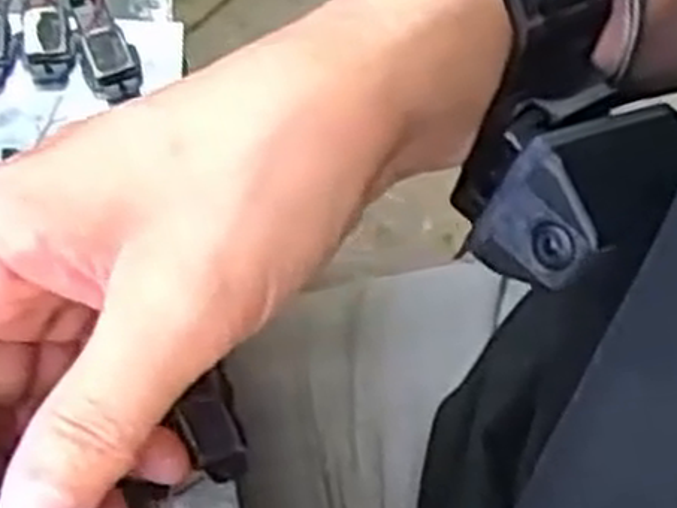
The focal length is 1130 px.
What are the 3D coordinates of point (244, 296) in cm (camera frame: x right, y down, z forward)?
(-1.8, 0.8, 22.0)

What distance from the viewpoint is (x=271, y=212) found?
22.0 cm

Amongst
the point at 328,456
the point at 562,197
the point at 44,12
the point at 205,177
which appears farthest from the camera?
the point at 328,456

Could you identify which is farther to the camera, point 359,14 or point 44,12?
point 44,12

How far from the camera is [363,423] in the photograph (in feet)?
1.450

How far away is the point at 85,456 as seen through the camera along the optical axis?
0.729ft

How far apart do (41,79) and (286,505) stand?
0.636 feet

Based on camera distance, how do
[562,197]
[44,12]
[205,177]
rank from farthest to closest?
[44,12], [562,197], [205,177]

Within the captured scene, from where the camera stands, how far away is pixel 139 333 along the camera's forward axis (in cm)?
21.9

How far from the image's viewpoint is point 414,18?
0.791ft

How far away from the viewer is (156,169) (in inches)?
8.79

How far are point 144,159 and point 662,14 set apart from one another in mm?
151

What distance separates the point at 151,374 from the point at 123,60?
14.4 cm

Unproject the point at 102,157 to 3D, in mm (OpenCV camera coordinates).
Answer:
(-47, -19, 227)

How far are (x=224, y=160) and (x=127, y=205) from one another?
0.069ft

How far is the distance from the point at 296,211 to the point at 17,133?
0.138 meters

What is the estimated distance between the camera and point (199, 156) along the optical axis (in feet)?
0.729

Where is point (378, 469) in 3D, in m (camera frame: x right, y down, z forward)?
(0.016, 0.085, 0.441)

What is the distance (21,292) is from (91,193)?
25 mm

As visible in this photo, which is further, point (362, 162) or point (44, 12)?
point (44, 12)

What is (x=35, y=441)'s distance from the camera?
224 mm

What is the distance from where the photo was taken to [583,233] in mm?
251

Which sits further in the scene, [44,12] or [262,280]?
[44,12]
